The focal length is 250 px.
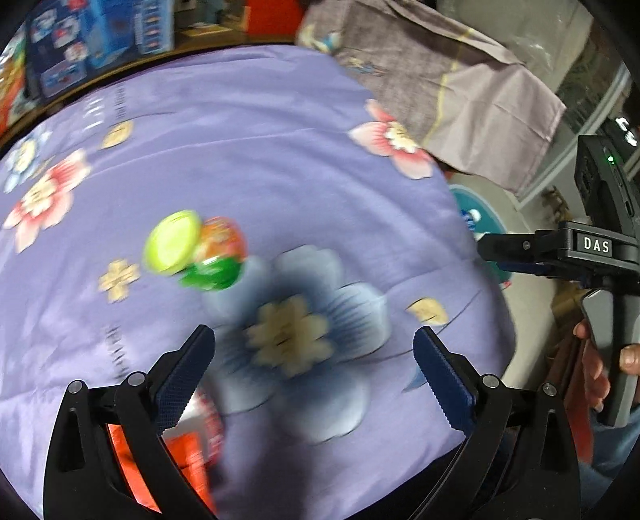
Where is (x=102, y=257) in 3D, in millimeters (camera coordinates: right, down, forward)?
(-202, -2, 164)

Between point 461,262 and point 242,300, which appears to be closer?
point 242,300

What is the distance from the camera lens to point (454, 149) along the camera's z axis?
59.3cm

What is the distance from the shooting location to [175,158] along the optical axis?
0.235 meters

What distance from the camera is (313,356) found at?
0.598 ft

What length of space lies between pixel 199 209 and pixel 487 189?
5.674 feet

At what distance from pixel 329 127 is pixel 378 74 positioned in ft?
1.383

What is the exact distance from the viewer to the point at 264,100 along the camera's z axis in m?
0.313

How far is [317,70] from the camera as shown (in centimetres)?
35.7

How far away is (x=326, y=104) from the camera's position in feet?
1.070

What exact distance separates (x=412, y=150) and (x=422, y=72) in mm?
507

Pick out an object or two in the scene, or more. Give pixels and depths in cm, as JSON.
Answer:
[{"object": "purple flowered cloth", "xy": [247, 160], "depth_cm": 25.6}, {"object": "red wrapper", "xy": [191, 446], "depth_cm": 11.9}, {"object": "small cup", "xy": [199, 253], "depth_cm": 17.3}]

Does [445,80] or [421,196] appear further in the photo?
[445,80]

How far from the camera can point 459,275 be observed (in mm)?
249

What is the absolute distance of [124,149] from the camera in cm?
21.7

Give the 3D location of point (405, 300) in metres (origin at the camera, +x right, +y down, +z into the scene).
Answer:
(0.081, 0.038, 0.222)

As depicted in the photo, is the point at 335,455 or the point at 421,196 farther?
the point at 421,196

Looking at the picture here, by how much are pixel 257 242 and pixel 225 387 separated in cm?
12.5
